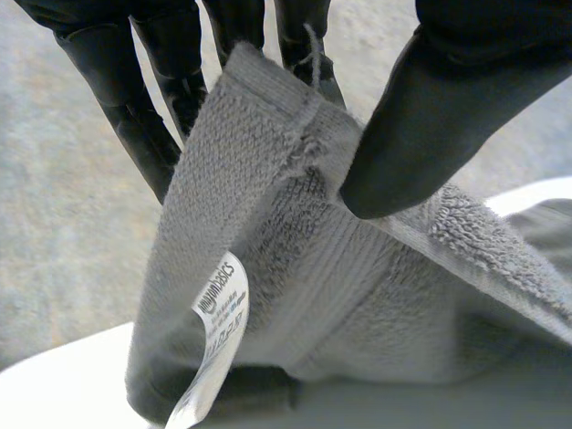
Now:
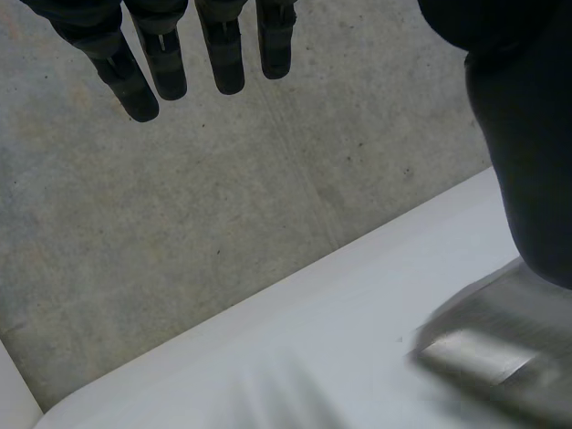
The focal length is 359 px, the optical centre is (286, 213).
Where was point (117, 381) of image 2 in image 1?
[81, 351]
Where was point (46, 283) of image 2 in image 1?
[23, 239]
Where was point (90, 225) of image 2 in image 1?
[82, 189]
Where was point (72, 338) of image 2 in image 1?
[40, 300]
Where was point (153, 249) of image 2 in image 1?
[141, 224]
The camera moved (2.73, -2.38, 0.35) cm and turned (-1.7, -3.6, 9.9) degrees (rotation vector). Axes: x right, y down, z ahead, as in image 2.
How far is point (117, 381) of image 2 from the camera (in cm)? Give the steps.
Same point in image 1: (81, 351)
Lens distortion: small
With the camera's turn undone = (81, 351) rotated by (1.7, 3.6, -9.9) degrees = (136, 365)
Disparity in x = 136 - 117 = 19 px
Pixels from centre = 136 - 286 = -150 px
Depth = (focal length * move right - pixels from centre * move ahead) / disparity = (359 * 2.73 - (-150) * 0.35) / 19 = (980.07 - (-52.5)) / 19 = 1032.57 / 19 = 54.3 cm
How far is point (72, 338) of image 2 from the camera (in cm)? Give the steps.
Same point in image 1: (40, 300)
Lens distortion: small
With the camera's turn undone = (40, 300) rotated by (1.7, 3.6, -9.9) degrees = (90, 323)
Disparity in x = 90 - 72 = 18 px
Pixels from centre = 90 - 286 = -196 px
Depth = (focal length * move right - pixels from centre * move ahead) / disparity = (359 * 2.73 - (-196) * 0.35) / 18 = (980.07 - (-68.6)) / 18 = 1048.67 / 18 = 58.3 cm
